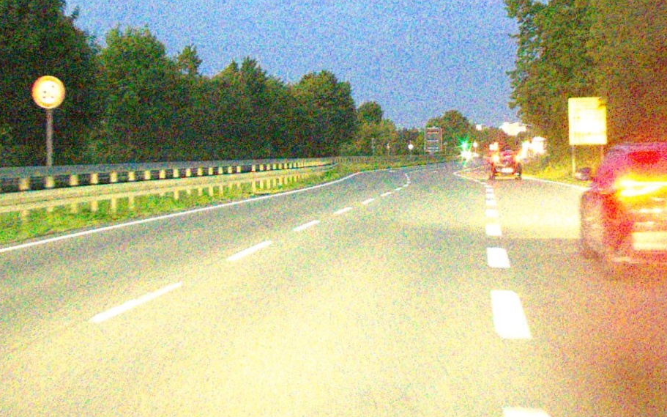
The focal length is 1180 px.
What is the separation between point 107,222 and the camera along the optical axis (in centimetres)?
2374

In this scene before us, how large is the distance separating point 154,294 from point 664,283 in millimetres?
5752

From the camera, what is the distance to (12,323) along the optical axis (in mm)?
10365

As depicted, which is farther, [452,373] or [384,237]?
[384,237]

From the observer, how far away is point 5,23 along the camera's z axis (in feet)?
176

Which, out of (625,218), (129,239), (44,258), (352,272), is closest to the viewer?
(625,218)

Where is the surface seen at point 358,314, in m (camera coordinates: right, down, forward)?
(0.23, 0.92, 10.93)

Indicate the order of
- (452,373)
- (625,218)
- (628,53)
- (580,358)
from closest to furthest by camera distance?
(452,373) < (580,358) < (625,218) < (628,53)

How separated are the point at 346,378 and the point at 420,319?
2.78 meters

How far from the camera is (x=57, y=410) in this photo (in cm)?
699

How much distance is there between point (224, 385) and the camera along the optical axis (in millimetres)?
7684

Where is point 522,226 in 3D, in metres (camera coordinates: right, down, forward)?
(3.76, 0.34, 23.57)

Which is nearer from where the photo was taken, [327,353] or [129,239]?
[327,353]

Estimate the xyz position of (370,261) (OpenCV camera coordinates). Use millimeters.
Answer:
(506, 687, 16039)

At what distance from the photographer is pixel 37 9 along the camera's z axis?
2219 inches

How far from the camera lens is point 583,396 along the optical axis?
746 centimetres

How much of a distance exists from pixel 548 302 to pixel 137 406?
5894 mm

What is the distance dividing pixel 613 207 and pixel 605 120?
6258 centimetres

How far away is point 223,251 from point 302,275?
348 cm

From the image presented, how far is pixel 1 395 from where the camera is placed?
24.2ft

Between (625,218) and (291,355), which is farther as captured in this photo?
(625,218)

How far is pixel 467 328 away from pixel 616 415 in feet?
10.8

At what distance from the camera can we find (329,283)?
44.2 feet
